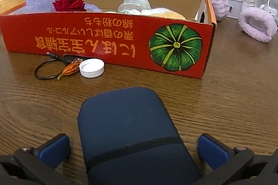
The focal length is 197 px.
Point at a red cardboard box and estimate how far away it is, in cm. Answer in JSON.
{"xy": [108, 43], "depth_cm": 23.2}
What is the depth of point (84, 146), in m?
0.123
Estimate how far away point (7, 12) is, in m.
0.271
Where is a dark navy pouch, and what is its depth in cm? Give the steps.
Location: (131, 137)
Opposite edges: (82, 151), (178, 134)
Size in the image = sqrt((178 - 82)**2 + (151 - 134)**2) = 97 px
Physical size ~ 6.4 cm
Depth = focal length * physical size / size in the image = 197 * 6.4 / 97 = 13.0 cm
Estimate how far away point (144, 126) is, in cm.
12.9
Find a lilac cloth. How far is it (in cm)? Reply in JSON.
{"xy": [37, 4], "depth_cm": 28.5}
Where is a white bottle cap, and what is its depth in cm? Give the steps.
Location: (91, 67)
Opposite edges: (79, 68), (104, 68)
Size in the image = 104 - 79 = 25 px
Physical size ~ 3.1 cm
Depth = focal length * physical size / size in the image = 197 * 3.1 / 25 = 24.4 cm
